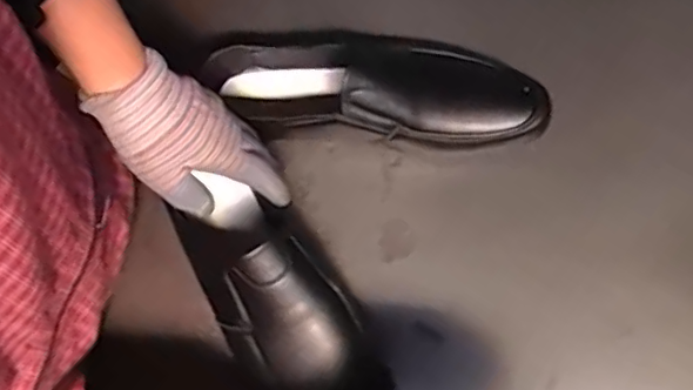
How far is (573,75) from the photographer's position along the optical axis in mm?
920

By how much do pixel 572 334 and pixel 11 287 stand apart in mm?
425

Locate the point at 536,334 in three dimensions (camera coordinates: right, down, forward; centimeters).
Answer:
(15.7, 11.5, 56.6)

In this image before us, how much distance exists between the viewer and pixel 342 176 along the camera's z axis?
607 millimetres

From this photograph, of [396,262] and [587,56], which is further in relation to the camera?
[587,56]

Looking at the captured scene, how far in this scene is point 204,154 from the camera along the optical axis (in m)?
0.46

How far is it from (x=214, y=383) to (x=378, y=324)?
0.14 metres

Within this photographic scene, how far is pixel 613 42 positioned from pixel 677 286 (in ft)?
1.38

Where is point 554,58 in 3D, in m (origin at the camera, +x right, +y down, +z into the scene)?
(0.276, -0.181, 0.907)

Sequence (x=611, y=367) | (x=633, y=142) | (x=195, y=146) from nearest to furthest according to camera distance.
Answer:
(x=195, y=146)
(x=611, y=367)
(x=633, y=142)

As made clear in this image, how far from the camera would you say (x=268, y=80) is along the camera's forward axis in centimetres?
61.4

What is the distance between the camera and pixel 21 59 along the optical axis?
1.101 ft

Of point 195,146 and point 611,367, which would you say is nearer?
point 195,146

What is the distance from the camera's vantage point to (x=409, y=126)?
21.72 inches

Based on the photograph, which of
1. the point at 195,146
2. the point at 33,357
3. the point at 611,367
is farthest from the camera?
the point at 611,367

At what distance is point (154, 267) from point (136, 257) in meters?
0.02

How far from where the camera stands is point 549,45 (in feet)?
2.90

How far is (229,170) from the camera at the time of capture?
484 millimetres

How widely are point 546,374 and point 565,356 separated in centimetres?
2.2

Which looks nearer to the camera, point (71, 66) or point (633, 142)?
point (71, 66)

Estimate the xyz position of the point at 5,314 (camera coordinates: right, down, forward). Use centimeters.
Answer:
(-17.3, 6.0, 34.8)

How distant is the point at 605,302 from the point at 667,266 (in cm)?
6.0

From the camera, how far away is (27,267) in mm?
341
